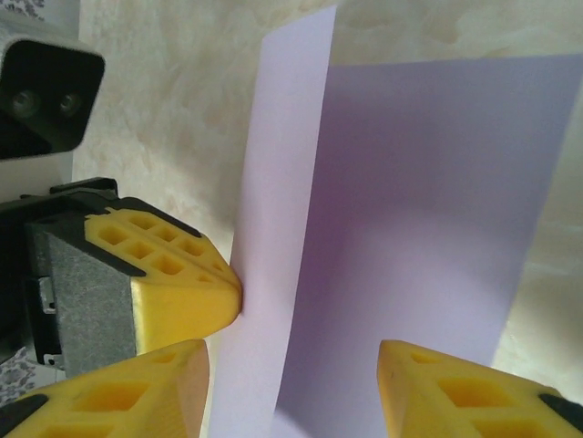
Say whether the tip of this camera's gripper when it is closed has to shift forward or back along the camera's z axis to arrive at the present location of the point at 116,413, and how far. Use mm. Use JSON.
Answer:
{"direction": "back", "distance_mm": 34}

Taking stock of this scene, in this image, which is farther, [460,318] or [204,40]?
[204,40]

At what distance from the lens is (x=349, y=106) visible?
153 mm

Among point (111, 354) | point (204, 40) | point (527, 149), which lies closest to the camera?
point (527, 149)

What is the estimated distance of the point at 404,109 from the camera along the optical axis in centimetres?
13.3

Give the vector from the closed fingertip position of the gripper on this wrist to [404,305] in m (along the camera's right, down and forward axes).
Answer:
(0.042, -0.004, 0.042)

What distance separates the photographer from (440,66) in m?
0.123

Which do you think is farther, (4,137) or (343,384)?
(343,384)

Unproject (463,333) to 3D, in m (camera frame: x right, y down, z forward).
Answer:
(0.057, 0.037, 0.119)

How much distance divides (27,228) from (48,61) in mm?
58

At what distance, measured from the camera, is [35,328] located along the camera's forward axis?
0.452ft

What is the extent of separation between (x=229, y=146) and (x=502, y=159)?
0.156m

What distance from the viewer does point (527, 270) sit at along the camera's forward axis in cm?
10.5

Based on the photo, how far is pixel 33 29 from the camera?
115mm

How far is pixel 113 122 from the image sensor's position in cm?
39.5

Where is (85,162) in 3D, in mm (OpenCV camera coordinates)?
(-285, -83, 491)

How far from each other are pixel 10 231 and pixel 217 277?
73 mm

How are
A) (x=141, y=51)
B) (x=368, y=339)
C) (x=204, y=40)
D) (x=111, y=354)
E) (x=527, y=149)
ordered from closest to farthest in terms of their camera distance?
(x=527, y=149) < (x=111, y=354) < (x=368, y=339) < (x=204, y=40) < (x=141, y=51)

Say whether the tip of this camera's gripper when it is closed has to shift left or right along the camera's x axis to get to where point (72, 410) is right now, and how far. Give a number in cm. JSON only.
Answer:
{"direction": "left", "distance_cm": 3.8}

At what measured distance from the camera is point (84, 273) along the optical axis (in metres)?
0.119

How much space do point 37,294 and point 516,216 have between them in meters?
0.168

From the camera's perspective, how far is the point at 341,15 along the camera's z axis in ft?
0.509

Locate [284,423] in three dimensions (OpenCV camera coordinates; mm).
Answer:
(-4, 106, 188)

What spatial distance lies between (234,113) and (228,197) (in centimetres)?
5.1

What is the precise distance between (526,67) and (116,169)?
0.386 metres

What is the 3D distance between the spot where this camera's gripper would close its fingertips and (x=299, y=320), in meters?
0.086

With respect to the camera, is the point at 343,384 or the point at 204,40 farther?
the point at 204,40
